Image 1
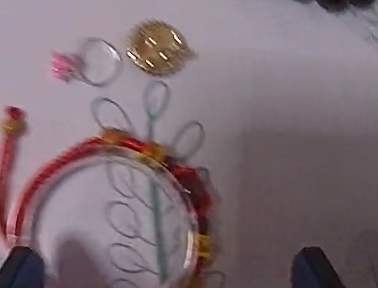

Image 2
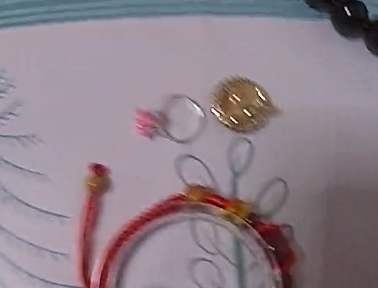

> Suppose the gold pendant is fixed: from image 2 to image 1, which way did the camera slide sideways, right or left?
right
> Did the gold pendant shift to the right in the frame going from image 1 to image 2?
yes
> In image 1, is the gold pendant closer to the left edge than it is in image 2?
yes
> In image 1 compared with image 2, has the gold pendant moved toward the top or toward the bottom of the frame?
toward the top
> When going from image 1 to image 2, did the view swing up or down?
up
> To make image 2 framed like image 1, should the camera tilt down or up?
down
